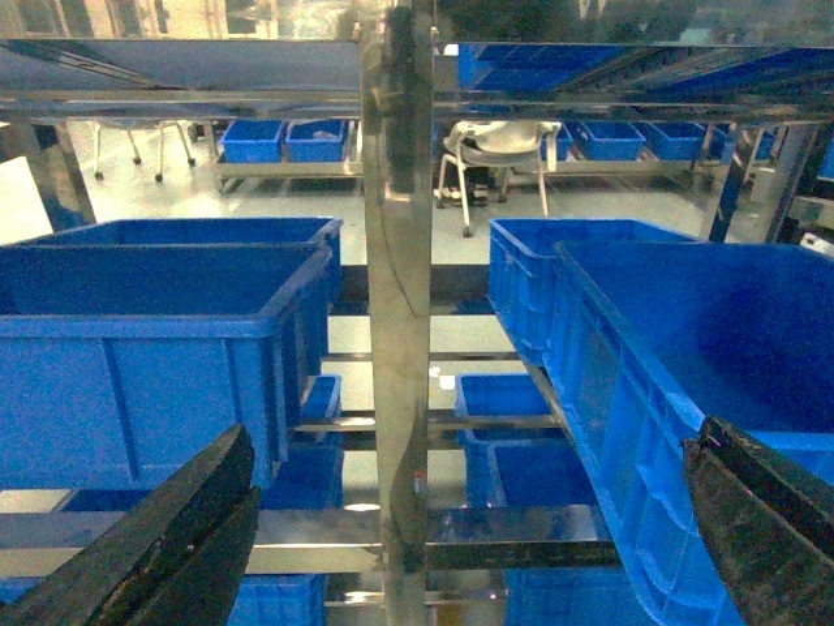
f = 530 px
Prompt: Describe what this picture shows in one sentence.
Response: Blue plastic bins sit on a shiny metal rack with an upright post in the middle, with more blue bins and a light-coloured chair on the floor behind it and dark gripper fingers at the lower corners.

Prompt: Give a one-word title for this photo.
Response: Storage

Prompt: Is the rack post at (398, 326) rightward of where the gripper currently is?
Response: No

Prompt: Report the distance the rack post at (398, 326) lies ahead of the fingertips along the gripper's heading. Give it in cm.
Response: 20.8

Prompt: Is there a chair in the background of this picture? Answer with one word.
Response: Yes

